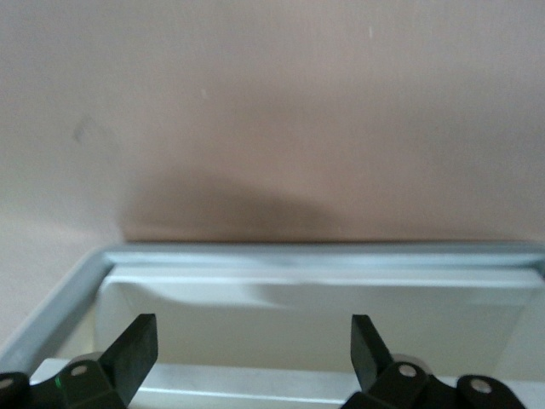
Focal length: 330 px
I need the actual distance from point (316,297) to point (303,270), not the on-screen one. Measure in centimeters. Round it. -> Approx. 2cm
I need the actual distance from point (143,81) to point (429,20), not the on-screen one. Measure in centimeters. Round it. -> Approx. 13cm
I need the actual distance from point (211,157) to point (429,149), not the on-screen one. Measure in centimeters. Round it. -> Approx. 11cm
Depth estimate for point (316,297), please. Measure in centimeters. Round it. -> Approx. 20cm
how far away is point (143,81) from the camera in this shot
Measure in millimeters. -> Approx. 163mm
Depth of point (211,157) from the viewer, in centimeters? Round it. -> Approx. 18cm
